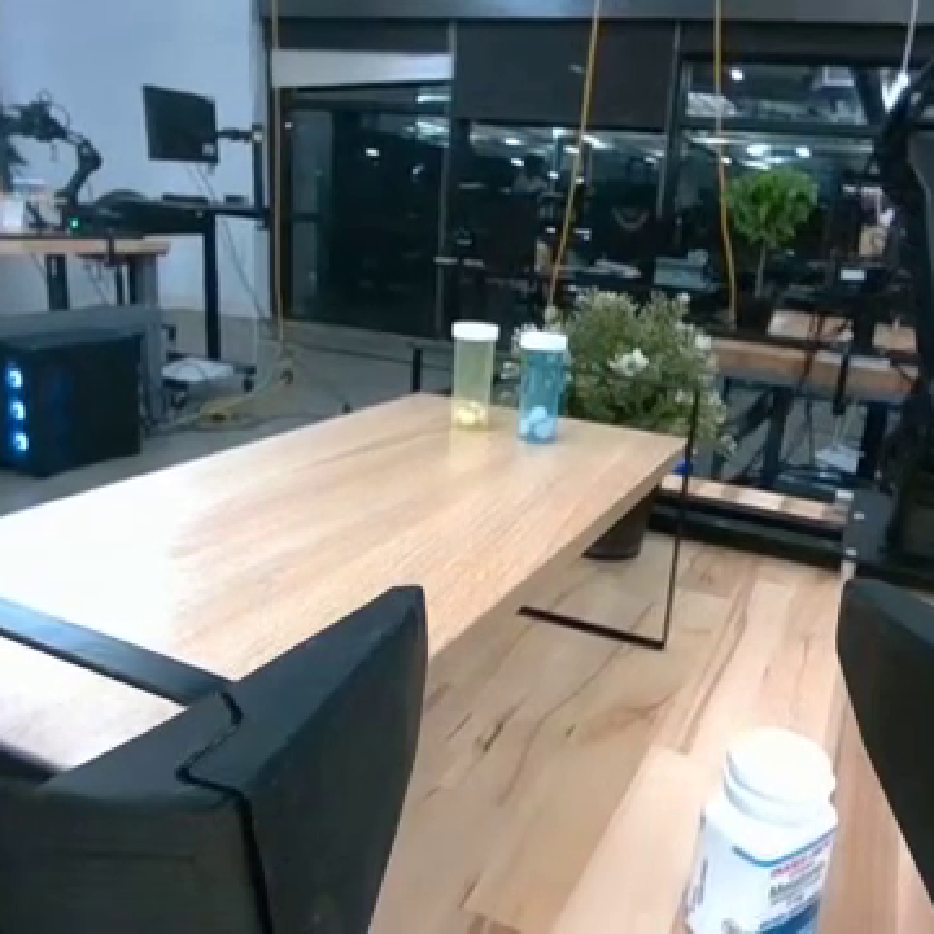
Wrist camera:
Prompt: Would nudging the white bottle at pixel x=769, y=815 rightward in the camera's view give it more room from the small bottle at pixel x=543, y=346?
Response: yes

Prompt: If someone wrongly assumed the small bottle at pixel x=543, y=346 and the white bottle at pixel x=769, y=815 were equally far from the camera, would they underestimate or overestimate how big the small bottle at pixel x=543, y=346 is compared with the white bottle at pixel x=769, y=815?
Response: underestimate

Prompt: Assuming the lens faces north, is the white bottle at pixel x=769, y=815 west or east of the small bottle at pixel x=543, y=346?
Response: east

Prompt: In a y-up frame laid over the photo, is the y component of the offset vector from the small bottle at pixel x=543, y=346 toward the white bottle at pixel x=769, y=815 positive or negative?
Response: negative

